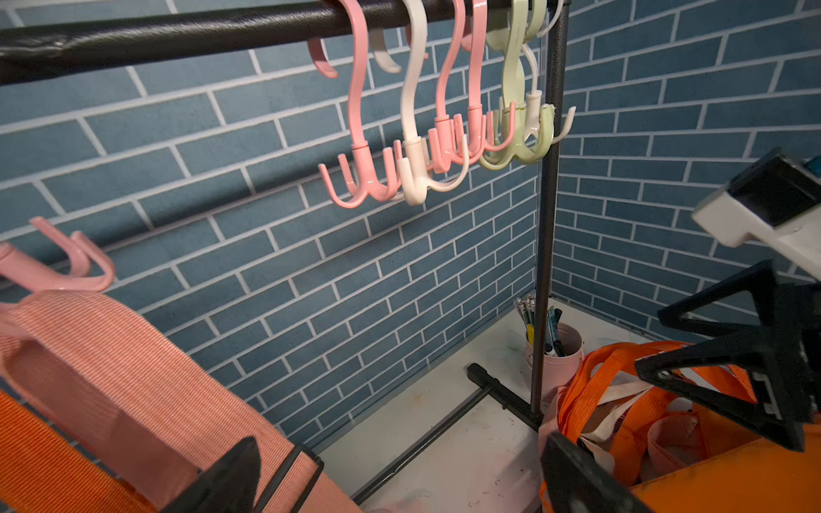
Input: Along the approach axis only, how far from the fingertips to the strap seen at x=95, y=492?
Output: About 30mm
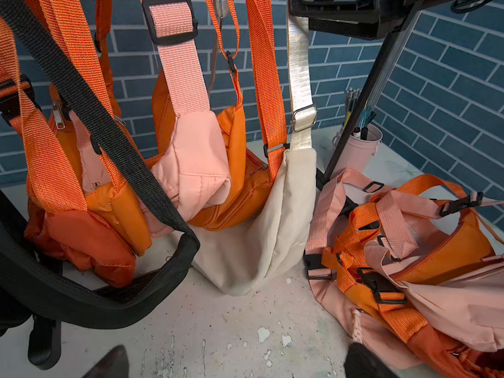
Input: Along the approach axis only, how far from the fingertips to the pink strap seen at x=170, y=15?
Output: About 178mm
